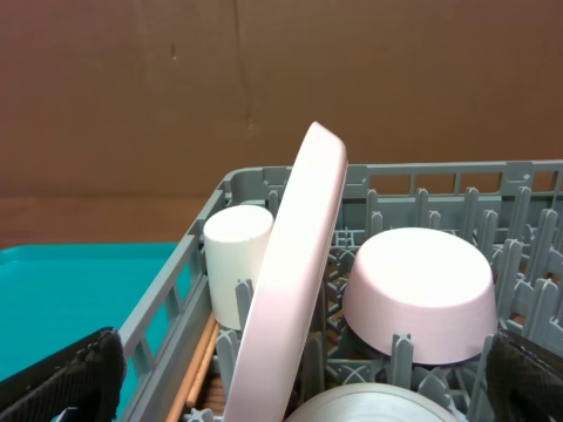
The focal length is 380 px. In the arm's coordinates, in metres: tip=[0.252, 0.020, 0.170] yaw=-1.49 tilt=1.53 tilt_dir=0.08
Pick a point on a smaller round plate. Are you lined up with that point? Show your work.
Smaller round plate: at (368, 402)
Spot straight below the gripper: below the image
Error right in the image ≈ 0.026 m
Error up in the image ≈ 0.049 m
Image right, in the arm's axes = (cos(yaw), sin(yaw)) = (cos(-1.49), sin(-1.49)) = (0.081, -0.997)
Image up, in the arm's axes = (-sin(yaw), cos(yaw)) = (0.997, 0.081)
Move = error right × image right + error up × image up = 0.026 × (0.081, -0.997) + 0.049 × (0.997, 0.081) = (0.051, -0.022) m
Target = tip + move = (0.252, 0.020) + (0.051, -0.022) = (0.303, -0.002) m
Distance to move = √(0.051² + (-0.022)²) = 0.056 m
Lined up (within 0.02 m)? 0.056 ≥ 0.02, so no
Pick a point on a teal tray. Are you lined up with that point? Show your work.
Teal tray: at (38, 294)
Spot straight below the gripper: below the image
Error right in the image ≈ -0.307 m
Error up in the image ≈ 0.260 m
Image right, in the arm's axes = (cos(yaw), sin(yaw)) = (cos(-1.49), sin(-1.49)) = (0.081, -0.997)
Image up, in the arm's axes = (-sin(yaw), cos(yaw)) = (0.997, 0.081)
Move = error right × image right + error up × image up = -0.307 × (0.081, -0.997) + 0.260 × (0.997, 0.081) = (0.234, 0.327) m
Target = tip + move = (0.252, 0.020) + (0.234, 0.327) = (0.486, 0.347) m
Distance to move = √(0.234² + 0.327²) = 0.402 m
Lined up (within 0.02 m)? 0.402 ≥ 0.02, so no
